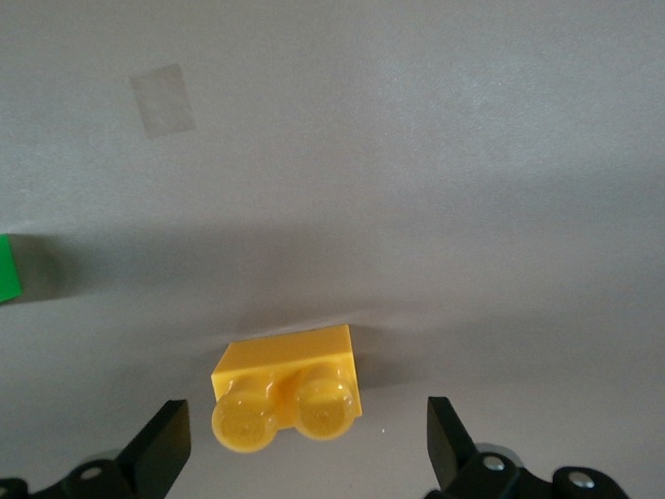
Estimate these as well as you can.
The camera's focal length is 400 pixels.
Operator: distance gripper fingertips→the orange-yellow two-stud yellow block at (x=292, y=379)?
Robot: 1.5 centimeters
